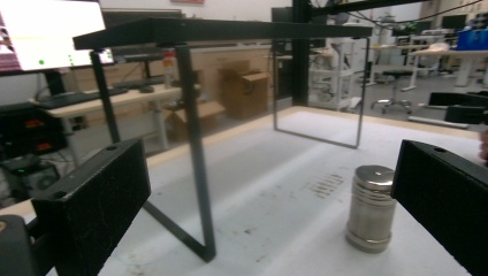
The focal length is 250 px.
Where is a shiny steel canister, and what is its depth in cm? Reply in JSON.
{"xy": [372, 212], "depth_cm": 22.9}
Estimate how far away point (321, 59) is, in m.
3.14
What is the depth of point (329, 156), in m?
0.45
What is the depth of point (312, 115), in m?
0.71
